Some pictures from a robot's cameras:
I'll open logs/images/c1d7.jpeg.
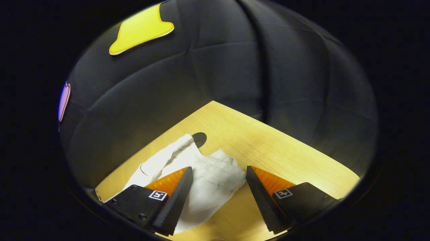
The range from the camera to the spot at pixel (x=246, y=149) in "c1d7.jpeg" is 0.219 meters.
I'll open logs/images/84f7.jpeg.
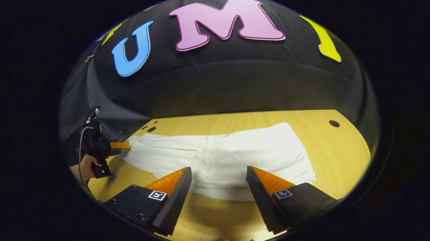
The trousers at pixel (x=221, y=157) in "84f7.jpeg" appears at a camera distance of 0.269 meters.
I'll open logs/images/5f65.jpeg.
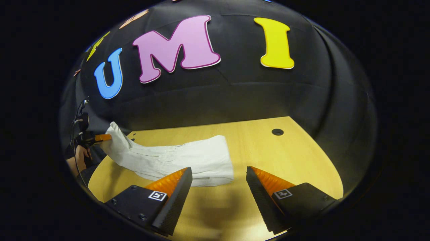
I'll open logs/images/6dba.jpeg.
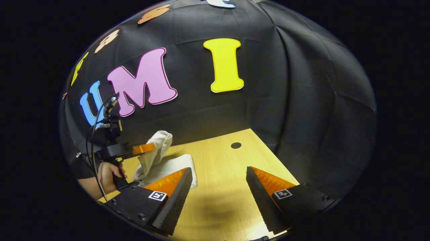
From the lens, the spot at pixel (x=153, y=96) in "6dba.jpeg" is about 0.438 meters away.
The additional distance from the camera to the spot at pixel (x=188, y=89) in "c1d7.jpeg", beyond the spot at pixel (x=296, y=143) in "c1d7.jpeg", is 0.113 meters.
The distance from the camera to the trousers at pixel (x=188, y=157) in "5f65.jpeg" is 0.376 meters.
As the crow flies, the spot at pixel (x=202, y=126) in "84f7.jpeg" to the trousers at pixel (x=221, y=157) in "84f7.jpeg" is 0.207 meters.
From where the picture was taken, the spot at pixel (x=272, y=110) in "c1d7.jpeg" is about 0.513 meters away.
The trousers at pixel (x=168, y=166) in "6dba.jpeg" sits 0.475 meters from the camera.
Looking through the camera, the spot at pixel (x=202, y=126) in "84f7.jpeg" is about 0.443 meters away.
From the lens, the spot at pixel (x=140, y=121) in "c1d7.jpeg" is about 0.269 meters away.
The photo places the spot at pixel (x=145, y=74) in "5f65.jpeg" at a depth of 0.363 meters.
